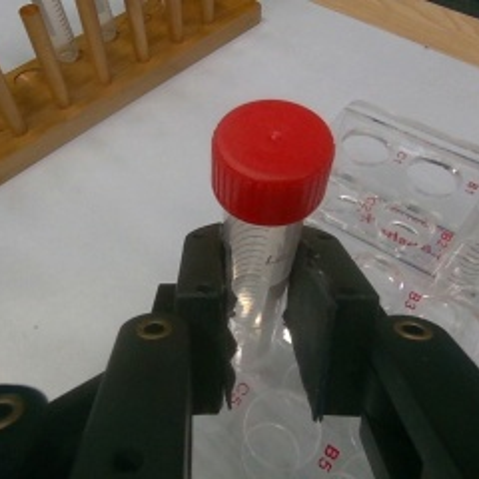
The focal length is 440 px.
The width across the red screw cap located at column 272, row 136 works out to 1.6 cm.
